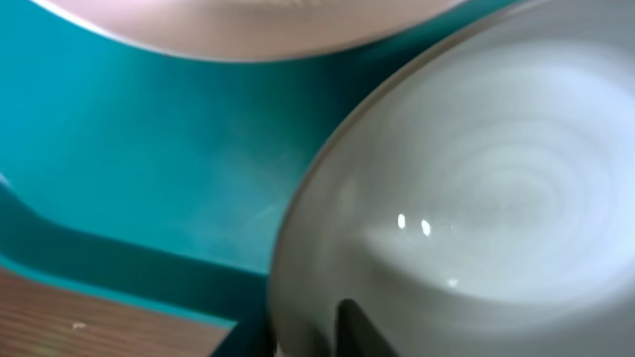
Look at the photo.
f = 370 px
How far away does the pale bowl located at (489, 196) sit from the point where this was shot, in cm? Use a full sentence.
=> The camera is separated from the pale bowl located at (489, 196) by 11 centimeters.
Calculate the distance from point (582, 311) to the pale bowl located at (489, 196). Measure in cm. Use a full sentence.
=> Point (582, 311) and the pale bowl located at (489, 196) are 5 centimeters apart.
depth from camera for point (591, 248)
Measure in cm. Use a full sentence.
=> The range from the camera to point (591, 248) is 11 centimeters.
Now find how far point (155, 136) is from point (595, 253). Measure in cm. Use a full sentence.
=> The vector from point (595, 253) to point (155, 136) has a length of 14 centimeters.
Is point (582, 311) farther from the camera than point (602, 40)?
=> yes
Need depth of point (632, 187) from the camera. Measure in cm. Use a full sentence.
=> In this image, the depth of point (632, 187) is roughly 10 centimeters.
How far is point (155, 136) from where the picture was taken, in cm? Use a full sentence.
=> The depth at point (155, 136) is 12 centimeters.
checking depth order, point (83, 226) or point (595, 253) nearer the camera? Use a full sentence.
=> Comparing point (83, 226) and point (595, 253), the smaller distance from the camera belongs to point (595, 253).
